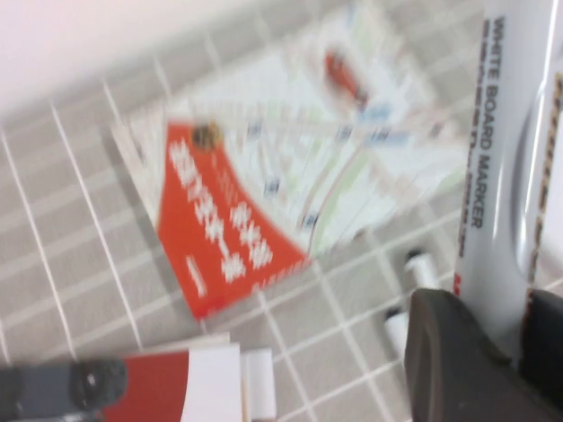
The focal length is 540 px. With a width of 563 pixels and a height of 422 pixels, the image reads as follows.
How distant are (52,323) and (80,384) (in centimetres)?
5.8

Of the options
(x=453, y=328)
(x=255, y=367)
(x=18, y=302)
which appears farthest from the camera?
(x=18, y=302)

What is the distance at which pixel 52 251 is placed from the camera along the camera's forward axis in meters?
0.442

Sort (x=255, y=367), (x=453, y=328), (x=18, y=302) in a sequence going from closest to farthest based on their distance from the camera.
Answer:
(x=453, y=328) < (x=255, y=367) < (x=18, y=302)

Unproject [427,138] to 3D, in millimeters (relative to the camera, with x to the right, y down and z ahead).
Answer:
(114, -56, 428)

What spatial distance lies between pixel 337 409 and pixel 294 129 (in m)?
0.216

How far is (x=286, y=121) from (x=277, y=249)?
0.350ft

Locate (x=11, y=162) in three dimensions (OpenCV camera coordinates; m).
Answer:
(-0.234, -0.042, 0.473)

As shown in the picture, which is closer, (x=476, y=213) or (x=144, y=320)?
(x=476, y=213)

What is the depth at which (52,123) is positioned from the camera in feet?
1.582

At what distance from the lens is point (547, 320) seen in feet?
0.343

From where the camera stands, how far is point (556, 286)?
40.1 cm

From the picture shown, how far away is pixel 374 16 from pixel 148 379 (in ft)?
1.124

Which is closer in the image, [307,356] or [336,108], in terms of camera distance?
[307,356]

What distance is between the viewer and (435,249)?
418 mm

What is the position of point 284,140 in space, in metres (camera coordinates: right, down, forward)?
(0.002, -0.057, 0.438)

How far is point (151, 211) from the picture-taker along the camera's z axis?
16.88 inches

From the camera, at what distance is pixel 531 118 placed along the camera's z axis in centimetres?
9.5

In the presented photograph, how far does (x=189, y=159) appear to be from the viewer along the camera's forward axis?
439 millimetres

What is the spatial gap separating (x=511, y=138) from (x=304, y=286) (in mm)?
327

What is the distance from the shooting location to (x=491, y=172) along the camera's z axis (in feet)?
0.329

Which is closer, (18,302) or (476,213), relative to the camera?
(476,213)

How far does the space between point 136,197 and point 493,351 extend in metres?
0.398
